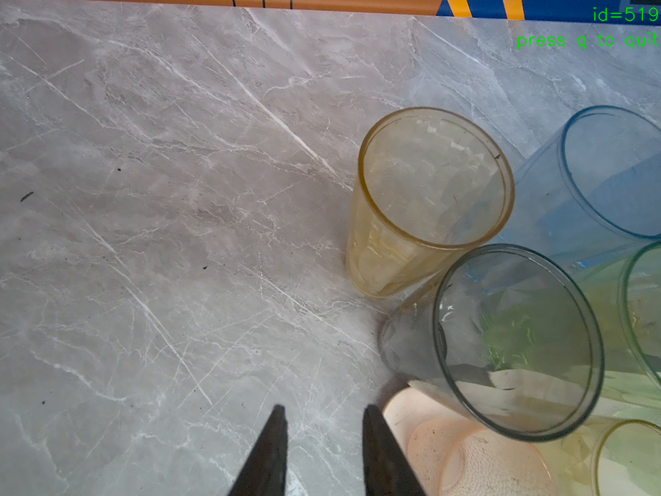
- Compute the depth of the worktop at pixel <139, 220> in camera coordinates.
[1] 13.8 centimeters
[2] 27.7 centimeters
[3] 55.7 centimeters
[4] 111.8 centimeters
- 2
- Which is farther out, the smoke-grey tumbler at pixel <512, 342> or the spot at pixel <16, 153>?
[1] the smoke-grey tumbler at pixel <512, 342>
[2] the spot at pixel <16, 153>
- 2
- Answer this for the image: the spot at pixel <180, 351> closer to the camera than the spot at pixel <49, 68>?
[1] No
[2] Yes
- 2
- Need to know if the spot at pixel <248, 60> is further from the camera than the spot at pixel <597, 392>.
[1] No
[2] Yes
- 2
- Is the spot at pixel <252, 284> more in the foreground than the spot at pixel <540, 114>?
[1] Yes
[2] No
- 1
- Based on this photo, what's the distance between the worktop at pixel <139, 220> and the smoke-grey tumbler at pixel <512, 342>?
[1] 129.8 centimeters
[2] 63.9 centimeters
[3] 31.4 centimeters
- 3
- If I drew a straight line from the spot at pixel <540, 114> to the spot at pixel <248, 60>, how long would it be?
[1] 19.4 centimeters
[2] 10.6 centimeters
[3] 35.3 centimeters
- 3
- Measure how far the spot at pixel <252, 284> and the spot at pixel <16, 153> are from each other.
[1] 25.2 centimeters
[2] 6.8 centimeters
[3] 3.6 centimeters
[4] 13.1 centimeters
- 1
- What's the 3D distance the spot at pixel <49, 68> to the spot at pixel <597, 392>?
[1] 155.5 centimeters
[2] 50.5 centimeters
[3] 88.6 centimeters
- 2
